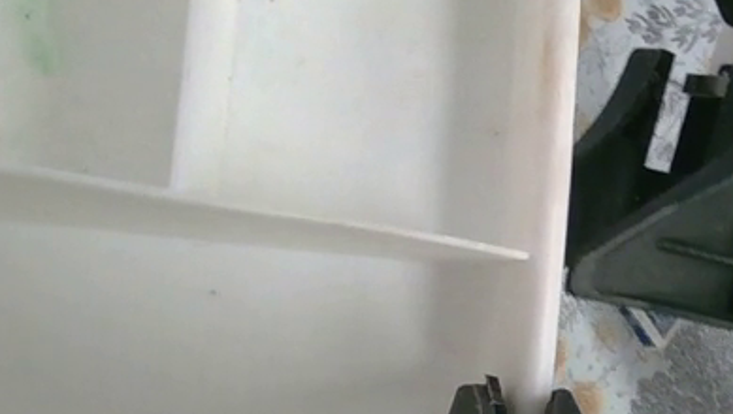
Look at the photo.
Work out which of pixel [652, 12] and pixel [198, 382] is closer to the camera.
pixel [198, 382]
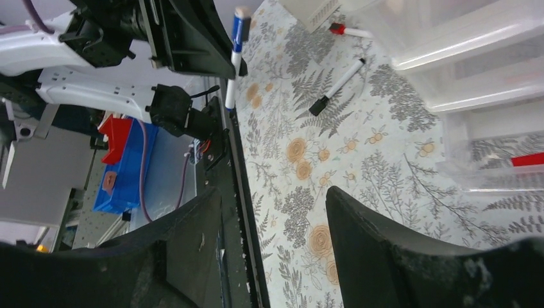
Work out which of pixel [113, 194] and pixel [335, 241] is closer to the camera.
pixel [335, 241]
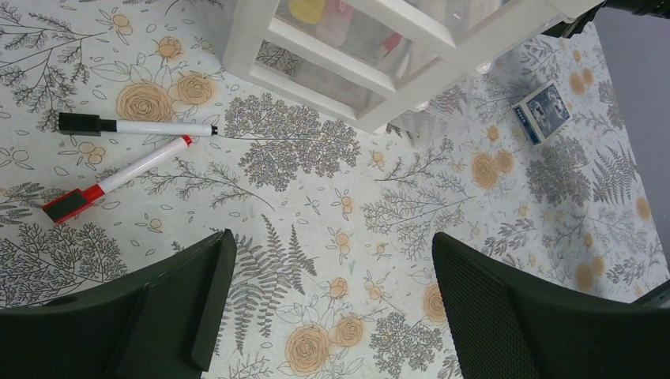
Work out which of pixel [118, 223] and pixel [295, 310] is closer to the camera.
pixel [118, 223]
